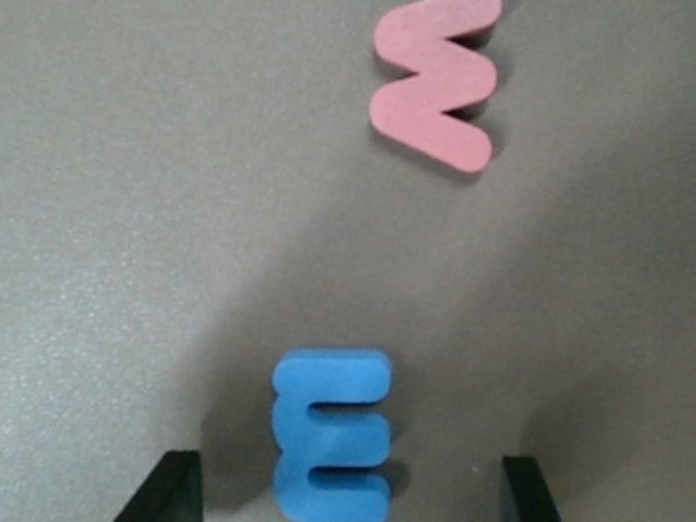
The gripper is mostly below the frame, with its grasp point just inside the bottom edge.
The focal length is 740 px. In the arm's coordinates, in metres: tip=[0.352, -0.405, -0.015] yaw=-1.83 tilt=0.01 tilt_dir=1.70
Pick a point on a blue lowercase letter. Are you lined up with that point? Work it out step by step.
Blue lowercase letter: at (333, 439)
Where the gripper would land: (349, 508)
Gap right in the image ≈ -0.002 m
Gap up in the image ≈ 0.021 m
Image right, in the arm's axes = (cos(yaw), sin(yaw)) = (cos(-1.83), sin(-1.83)) = (-0.256, -0.967)
Image up, in the arm's axes = (-sin(yaw), cos(yaw)) = (0.967, -0.256)
Move = gap right × image right + gap up × image up = -0.002 × (-0.256, -0.967) + 0.021 × (0.967, -0.256) = (0.021, -0.003) m
Goal = tip + move = (0.352, -0.405) + (0.021, -0.003) = (0.373, -0.408) m
Length of the move = √(0.021² + (-0.003)²) = 0.021 m
Lined up (within 0.02 m)? 0.021 ≥ 0.02, so no
